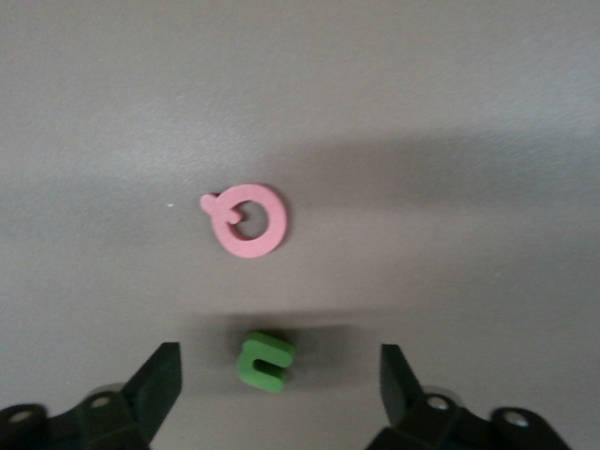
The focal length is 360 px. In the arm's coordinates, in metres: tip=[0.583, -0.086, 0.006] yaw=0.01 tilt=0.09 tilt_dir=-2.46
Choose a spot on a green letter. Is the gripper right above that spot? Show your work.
Green letter: at (263, 360)
Spot straight below the gripper: (281, 360)
Offset right in the image ≈ -0.008 m
Offset up in the image ≈ -0.001 m
Image right, in the arm's axes = (cos(yaw), sin(yaw)) = (cos(0.01), sin(0.01)) = (1.000, 0.010)
Image up, in the arm's axes = (-sin(yaw), cos(yaw)) = (-0.010, 1.000)
Move = offset right * image right + offset up * image up = -0.008 * (1.000, 0.010) + (-0.001) * (-0.010, 1.000) = (-0.008, -0.001) m
Target = tip + move = (0.583, -0.086) + (-0.008, -0.001) = (0.575, -0.087) m
Distance to move = sqrt((-0.008)^2 + (-0.001)^2) = 0.008 m
Lined up (within 0.02 m)? 0.008 < 0.02, so yes
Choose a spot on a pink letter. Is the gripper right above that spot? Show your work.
Pink letter: at (246, 220)
Spot straight below the gripper: (281, 360)
Offset right in the image ≈ -0.014 m
Offset up in the image ≈ 0.065 m
Image right, in the arm's axes = (cos(yaw), sin(yaw)) = (cos(0.01), sin(0.01)) = (1.000, 0.010)
Image up, in the arm's axes = (-sin(yaw), cos(yaw)) = (-0.010, 1.000)
Move = offset right * image right + offset up * image up = -0.014 * (1.000, 0.010) + 0.065 * (-0.010, 1.000) = (-0.015, 0.065) m
Target = tip + move = (0.583, -0.086) + (-0.015, 0.065) = (0.568, -0.021) m
Distance to move = sqrt((-0.015)^2 + 0.065^2) = 0.067 m
Lined up (within 0.02 m)? 0.067 >= 0.02, so no
